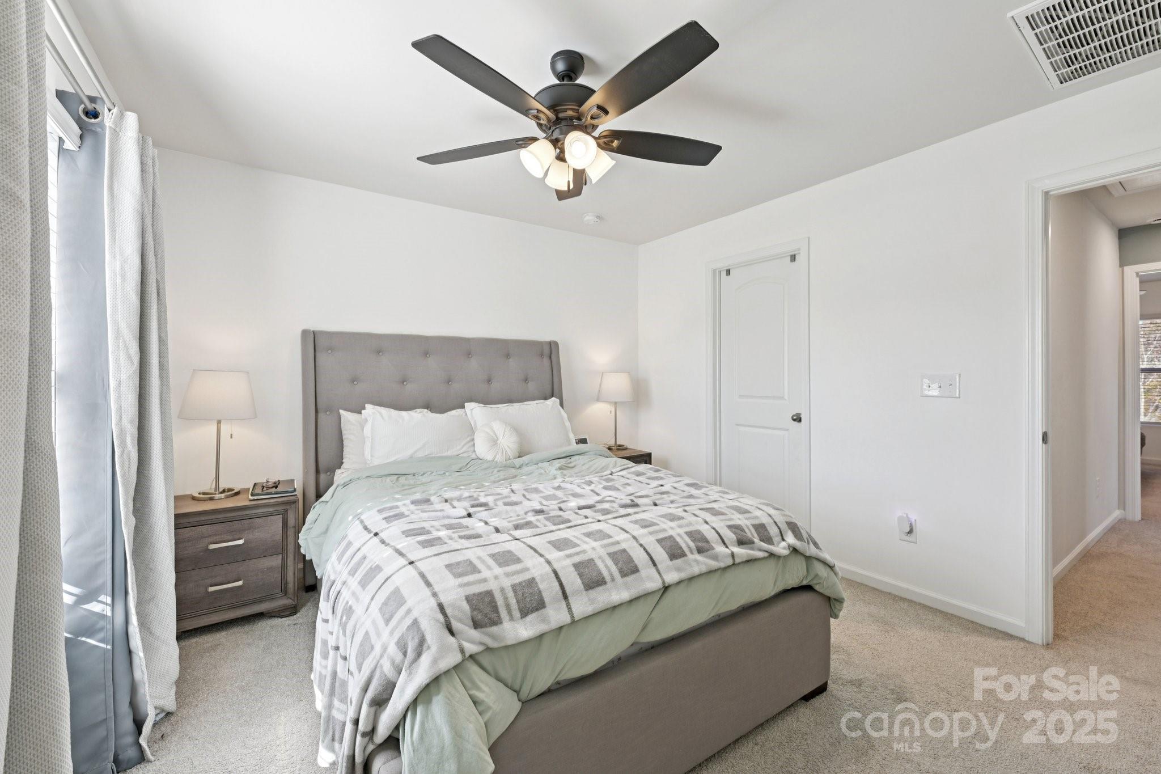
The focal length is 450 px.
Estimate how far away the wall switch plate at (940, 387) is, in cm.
234.3
